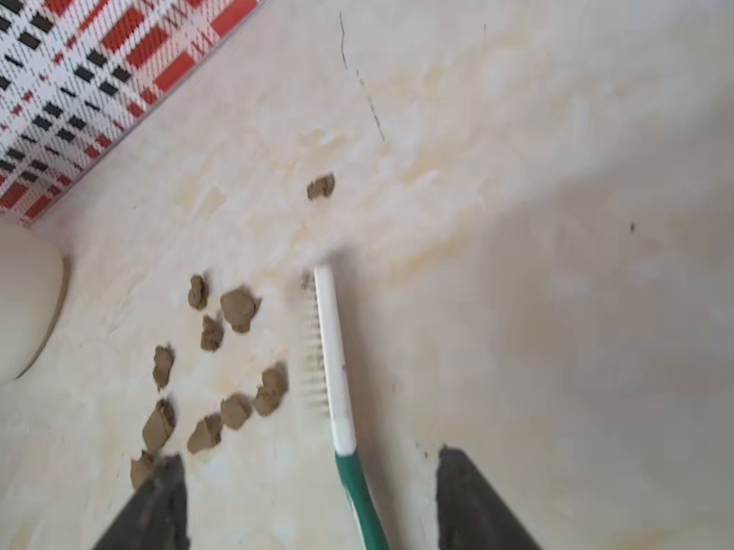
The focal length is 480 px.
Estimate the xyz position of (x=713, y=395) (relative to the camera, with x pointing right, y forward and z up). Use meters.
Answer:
(0.111, 0.177, -0.035)

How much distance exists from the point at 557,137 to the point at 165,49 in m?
0.508

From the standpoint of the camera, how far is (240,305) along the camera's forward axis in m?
0.320

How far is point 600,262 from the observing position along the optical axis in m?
0.210

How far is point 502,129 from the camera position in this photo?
255mm

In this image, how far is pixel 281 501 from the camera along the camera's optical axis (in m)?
0.261

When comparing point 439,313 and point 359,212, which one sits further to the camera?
point 359,212

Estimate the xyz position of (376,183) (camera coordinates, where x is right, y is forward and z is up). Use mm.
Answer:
(5, 293, 54)

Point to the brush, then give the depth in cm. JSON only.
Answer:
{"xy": [331, 363], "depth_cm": 25.5}

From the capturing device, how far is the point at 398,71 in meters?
0.315

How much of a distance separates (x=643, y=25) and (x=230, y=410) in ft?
0.954

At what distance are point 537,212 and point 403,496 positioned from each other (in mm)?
134

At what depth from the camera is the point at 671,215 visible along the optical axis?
201 millimetres

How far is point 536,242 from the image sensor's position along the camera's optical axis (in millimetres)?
228

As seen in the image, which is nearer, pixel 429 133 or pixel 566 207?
pixel 566 207

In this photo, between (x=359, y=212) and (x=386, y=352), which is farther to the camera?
(x=359, y=212)

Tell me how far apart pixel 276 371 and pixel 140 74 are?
47.5cm

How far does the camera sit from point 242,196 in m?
0.371
